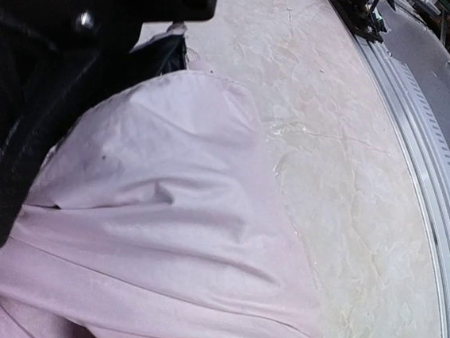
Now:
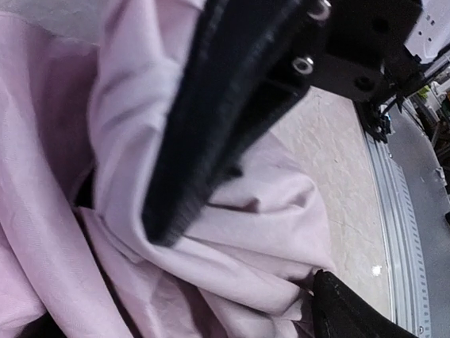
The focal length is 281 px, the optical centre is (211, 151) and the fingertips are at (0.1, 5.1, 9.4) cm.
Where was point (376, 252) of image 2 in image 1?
[393, 162]
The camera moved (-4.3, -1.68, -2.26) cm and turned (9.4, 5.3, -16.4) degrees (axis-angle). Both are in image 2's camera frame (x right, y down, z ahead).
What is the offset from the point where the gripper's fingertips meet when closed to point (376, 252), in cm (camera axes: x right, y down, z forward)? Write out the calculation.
Same point in image 1: (393, 162)
Lens distortion: too large to triangulate
Depth ≈ 25.4 cm
Right of the camera ≈ 17.8 cm
Down from the camera ≈ 10.9 cm
From the fingertips = (right, down, depth) − fingertips = (17.8, 10.9, 25.4) − (0.1, 5.1, 9.4) = (17.7, 5.8, 16.0) cm
If I closed now, would that point be between the fingertips? no
